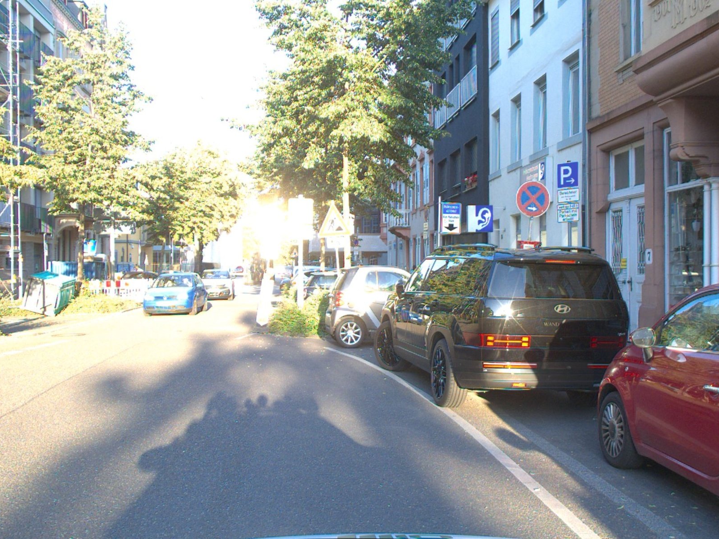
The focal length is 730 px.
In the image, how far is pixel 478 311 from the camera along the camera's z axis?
7286mm

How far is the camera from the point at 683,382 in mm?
4810

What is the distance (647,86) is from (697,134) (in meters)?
1.02

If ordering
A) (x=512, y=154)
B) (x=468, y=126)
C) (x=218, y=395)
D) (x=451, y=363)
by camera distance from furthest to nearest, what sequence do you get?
(x=468, y=126) > (x=512, y=154) > (x=218, y=395) > (x=451, y=363)

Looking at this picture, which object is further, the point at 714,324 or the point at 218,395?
the point at 218,395

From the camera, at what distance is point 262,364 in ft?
36.9

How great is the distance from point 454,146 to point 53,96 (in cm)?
1541

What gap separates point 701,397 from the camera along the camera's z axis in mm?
4581

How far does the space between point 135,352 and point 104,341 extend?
299cm

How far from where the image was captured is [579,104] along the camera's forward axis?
56.6ft

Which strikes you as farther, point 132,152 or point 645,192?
point 132,152

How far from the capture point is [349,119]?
1869 cm

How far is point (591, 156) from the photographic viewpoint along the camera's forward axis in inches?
640

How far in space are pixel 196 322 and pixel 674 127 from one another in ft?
47.2

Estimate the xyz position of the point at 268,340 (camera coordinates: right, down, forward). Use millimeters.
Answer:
(-1916, 1425, 15376)

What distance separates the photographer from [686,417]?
4.73 m

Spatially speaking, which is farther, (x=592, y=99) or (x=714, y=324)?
(x=592, y=99)

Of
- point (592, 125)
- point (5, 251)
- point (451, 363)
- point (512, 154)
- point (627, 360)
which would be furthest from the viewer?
point (5, 251)

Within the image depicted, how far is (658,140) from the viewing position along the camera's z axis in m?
13.4

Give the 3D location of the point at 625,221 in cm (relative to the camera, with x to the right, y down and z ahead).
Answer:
(559, -96, 1528)

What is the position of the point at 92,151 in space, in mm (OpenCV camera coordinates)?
(-10384, -4388, 28140)

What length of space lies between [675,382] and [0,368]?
9.99 m

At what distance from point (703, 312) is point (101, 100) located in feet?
86.1
